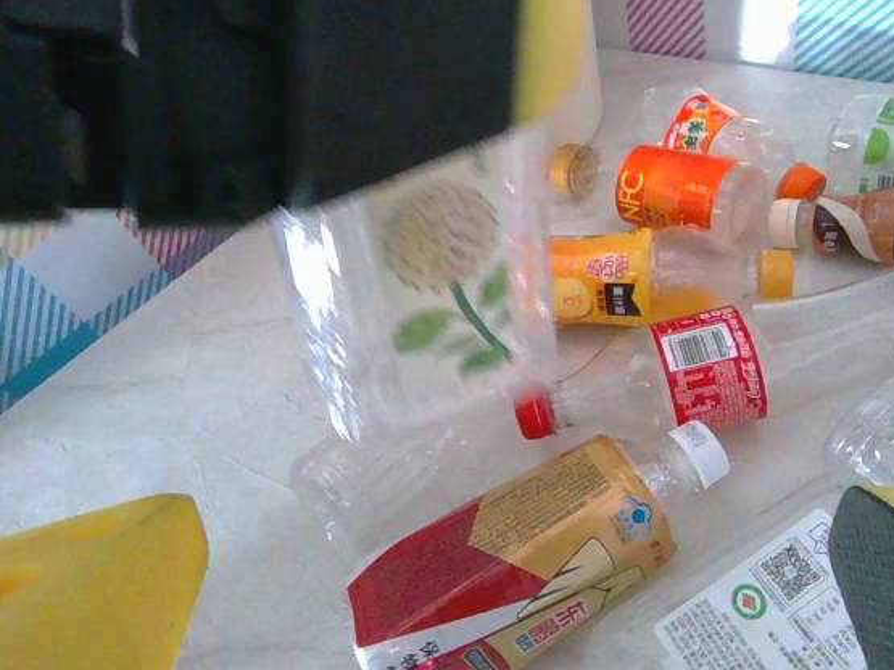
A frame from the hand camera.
1. To move the white-labelled flattened bottle at pixel 759,606 farther from the middle of the picture, which way would it have to go, right or left? Return JSON.
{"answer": "right"}
2. Were the photo reflected across its vertical midline, where would the white-labelled flattened bottle at pixel 759,606 end up, left or right? Return JSON.
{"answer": "left"}
